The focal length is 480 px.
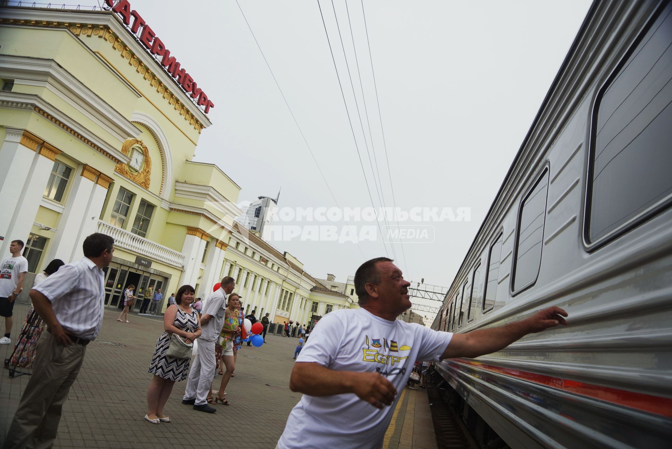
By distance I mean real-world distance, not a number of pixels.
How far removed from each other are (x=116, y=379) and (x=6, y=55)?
1555cm

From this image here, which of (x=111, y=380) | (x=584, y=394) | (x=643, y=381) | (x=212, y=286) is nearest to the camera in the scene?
(x=643, y=381)

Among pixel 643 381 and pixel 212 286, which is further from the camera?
pixel 212 286

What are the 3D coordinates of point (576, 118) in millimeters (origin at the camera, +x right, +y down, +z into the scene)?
(1422, -625, 2812)

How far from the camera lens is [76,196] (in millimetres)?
19375

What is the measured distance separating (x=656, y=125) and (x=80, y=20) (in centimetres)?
2608

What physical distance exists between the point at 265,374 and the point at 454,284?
5.46m

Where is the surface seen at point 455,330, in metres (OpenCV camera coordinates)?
(2.53, 2.26, 10.12)

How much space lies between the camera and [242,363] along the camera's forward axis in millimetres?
13242

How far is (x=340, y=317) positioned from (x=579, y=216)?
1.37m

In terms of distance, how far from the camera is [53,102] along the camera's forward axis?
17.2m

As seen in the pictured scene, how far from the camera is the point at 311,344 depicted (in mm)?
2018

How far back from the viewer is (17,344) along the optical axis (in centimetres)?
605

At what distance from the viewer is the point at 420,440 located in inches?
288

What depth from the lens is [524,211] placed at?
13.6 ft

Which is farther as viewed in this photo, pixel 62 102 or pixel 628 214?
pixel 62 102

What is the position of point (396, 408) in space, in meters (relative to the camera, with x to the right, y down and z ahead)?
(1.32, 4.02, 10.41)

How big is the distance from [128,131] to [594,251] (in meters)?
21.9

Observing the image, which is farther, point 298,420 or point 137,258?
point 137,258

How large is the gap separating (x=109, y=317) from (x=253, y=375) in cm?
998

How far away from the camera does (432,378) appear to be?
16438mm

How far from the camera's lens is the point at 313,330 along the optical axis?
2141 millimetres

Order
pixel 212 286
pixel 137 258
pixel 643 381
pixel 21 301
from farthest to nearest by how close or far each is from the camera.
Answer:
pixel 212 286 → pixel 137 258 → pixel 21 301 → pixel 643 381
